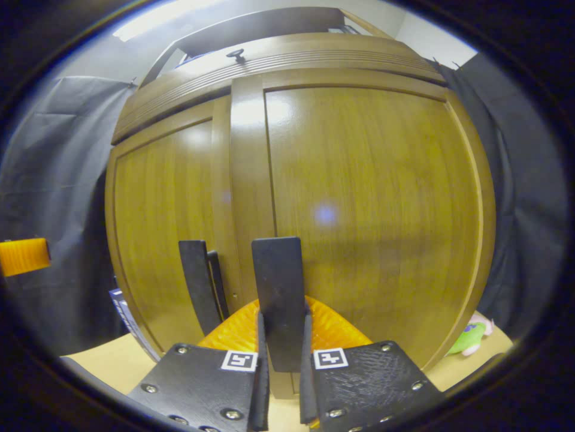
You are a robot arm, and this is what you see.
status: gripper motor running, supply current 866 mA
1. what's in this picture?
a gripper with orange and black parts is up against a closed wooden cabinet with black handles.
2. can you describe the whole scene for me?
a brown wooden cabinet with two closed doors and dark handles fills most of the fisheye view, with dark curtains on both sides. a gripper with square black-and-white markers reaches in from the bottom, and something green and pink sits off to the right.
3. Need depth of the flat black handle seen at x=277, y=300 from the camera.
Around 11.3 cm
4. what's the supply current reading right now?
866 mA
